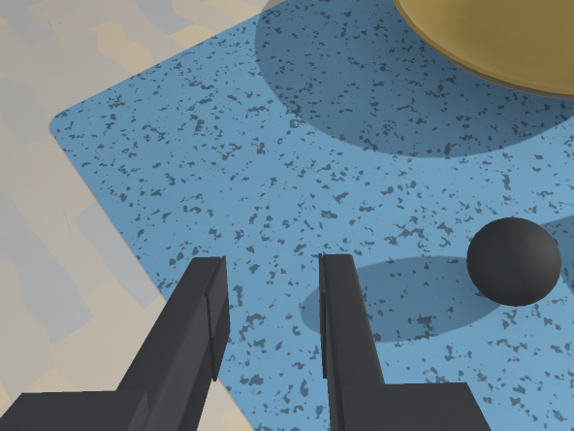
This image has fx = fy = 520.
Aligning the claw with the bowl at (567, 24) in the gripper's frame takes 0.153 metres to the right and 0.083 metres up.
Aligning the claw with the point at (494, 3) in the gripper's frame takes 0.117 metres to the right and 0.096 metres up.
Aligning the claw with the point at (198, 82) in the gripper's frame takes 0.047 metres to the left and 0.053 metres up.
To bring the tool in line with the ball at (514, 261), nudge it right.
